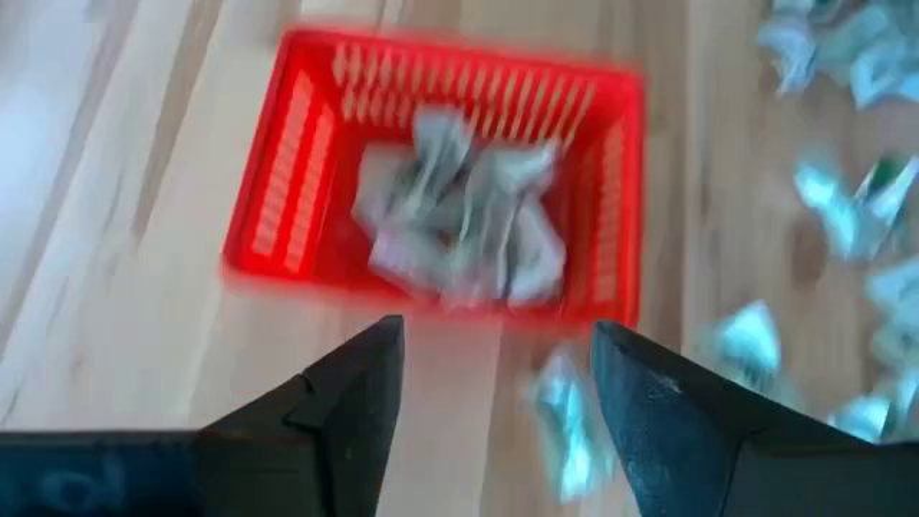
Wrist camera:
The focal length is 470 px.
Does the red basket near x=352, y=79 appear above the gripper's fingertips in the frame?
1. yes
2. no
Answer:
1
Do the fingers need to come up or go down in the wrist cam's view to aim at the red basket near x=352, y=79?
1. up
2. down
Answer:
1
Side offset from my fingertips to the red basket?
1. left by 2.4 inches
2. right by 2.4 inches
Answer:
1
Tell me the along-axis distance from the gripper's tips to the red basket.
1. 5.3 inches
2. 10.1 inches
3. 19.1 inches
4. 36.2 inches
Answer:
1
